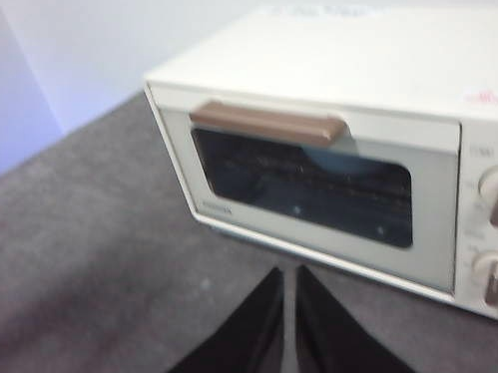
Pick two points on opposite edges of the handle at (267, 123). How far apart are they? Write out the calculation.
Real size ≈ 2.1 cm
Opposite edges: (266, 136), (269, 110)
Size in the image = √((269 - 266)² + (136 - 110)²) = 26 px
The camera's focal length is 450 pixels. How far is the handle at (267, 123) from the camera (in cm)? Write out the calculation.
Depth = focal length × real size / size in the image = 450 × 2.1 / 26 = 36.3 cm
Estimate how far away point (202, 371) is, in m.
0.074
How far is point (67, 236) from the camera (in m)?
0.582
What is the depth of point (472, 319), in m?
0.393
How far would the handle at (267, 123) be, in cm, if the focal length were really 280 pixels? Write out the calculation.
Depth = focal length × real size / size in the image = 280 × 2.1 / 26 = 22.6 cm
